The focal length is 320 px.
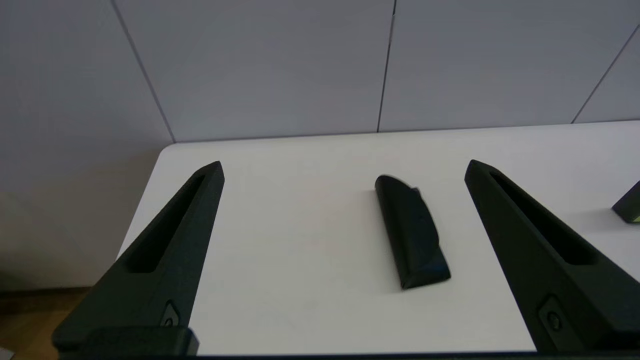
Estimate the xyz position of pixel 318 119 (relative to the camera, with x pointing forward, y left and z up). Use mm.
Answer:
(621, 13, 125)

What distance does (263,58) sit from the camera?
0.523 meters

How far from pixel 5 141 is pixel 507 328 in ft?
2.972

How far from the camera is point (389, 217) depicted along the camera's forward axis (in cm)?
46.9

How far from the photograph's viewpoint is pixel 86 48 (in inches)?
19.49

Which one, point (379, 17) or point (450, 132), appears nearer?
point (379, 17)

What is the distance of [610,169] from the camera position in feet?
1.855

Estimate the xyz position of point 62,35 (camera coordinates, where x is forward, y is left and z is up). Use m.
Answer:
(0.479, 0.394, 0.223)

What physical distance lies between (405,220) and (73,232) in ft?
2.877

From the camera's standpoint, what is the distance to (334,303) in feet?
1.352

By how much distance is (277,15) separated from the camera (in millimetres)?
476

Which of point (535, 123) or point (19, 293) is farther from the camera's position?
point (19, 293)

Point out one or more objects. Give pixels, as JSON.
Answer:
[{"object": "glasses case", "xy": [411, 233]}]

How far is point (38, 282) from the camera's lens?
1026 millimetres

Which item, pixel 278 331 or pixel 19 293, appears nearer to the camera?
pixel 278 331

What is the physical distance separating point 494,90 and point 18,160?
954 mm

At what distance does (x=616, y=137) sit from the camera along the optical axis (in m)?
0.627

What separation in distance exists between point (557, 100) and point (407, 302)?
1.680ft
